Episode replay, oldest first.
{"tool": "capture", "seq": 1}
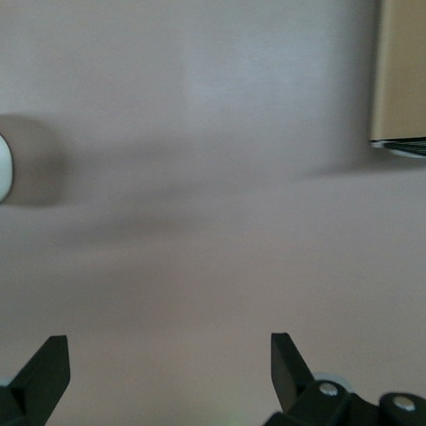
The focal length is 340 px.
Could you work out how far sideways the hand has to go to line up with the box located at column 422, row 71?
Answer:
right: 247 mm
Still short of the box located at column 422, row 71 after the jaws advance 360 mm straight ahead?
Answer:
no
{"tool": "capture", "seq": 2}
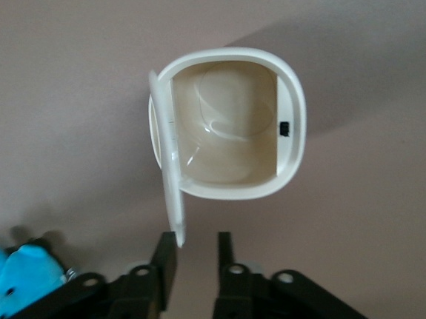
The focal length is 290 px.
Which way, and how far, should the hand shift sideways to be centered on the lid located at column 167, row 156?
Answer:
left: 33 mm
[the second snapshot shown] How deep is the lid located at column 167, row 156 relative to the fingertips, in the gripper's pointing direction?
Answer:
98 mm
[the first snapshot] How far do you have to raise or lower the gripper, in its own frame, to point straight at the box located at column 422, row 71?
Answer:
up: 175 mm
